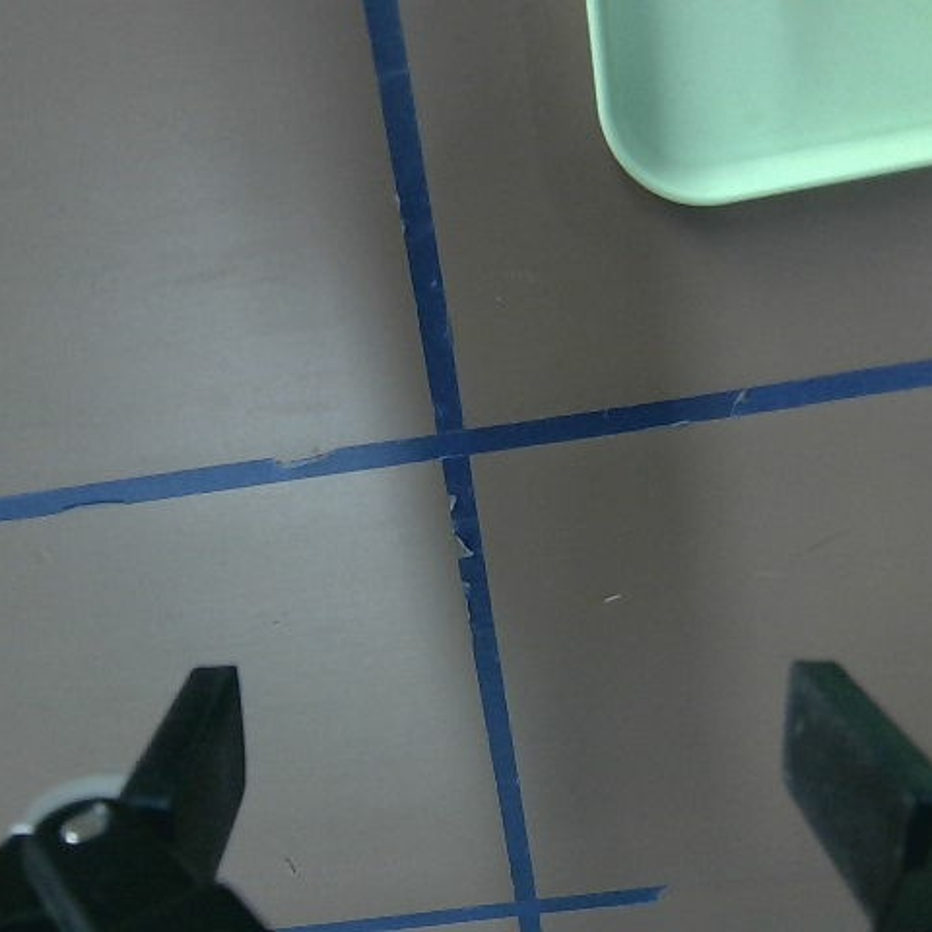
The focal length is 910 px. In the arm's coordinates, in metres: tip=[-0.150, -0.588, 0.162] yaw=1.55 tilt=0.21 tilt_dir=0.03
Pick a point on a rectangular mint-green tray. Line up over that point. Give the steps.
Rectangular mint-green tray: at (731, 98)
Where the gripper would land: (483, 379)
Offset right in the image: about 0.074 m
Offset up in the image: about 0.088 m
Image right, in the arm's axes = (cos(yaw), sin(yaw)) = (cos(1.55), sin(1.55)) = (0.021, 1.000)
Image up, in the arm's axes = (-sin(yaw), cos(yaw)) = (-1.000, 0.021)
Move = offset right * image right + offset up * image up = 0.074 * (0.021, 1.000) + 0.088 * (-1.000, 0.021) = (-0.086, 0.076) m
Goal = tip + move = (-0.150, -0.588) + (-0.086, 0.076) = (-0.236, -0.512) m
Length of the move = sqrt((-0.086)^2 + 0.076^2) = 0.115 m
Lined up to begin with (within 0.02 m)? 0.115 >= 0.02, so no
